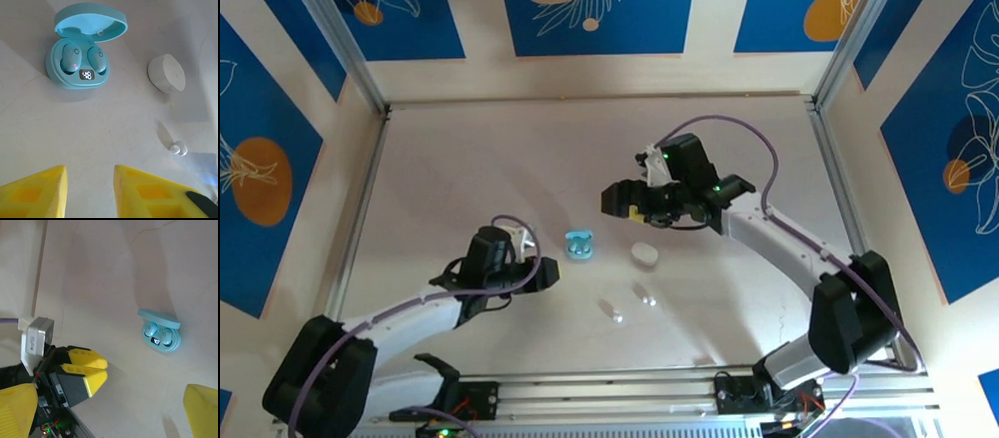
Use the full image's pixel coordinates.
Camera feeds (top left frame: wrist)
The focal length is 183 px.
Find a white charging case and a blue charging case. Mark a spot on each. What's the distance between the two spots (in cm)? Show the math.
White charging case: at (166, 73), depth: about 21.7 cm
Blue charging case: at (80, 65), depth: about 14.6 cm
Offset in the image plane: about 10.0 cm
Depth offset = 21.7 - 14.6 = 7.1 cm
Total distance = sqrt(offset in the image plane^2 + depth offset^2) = sqrt(10.0^2 + 7.1^2) = 12.3 cm
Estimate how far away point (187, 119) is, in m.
0.294
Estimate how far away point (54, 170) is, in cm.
8.5
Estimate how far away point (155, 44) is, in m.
0.259
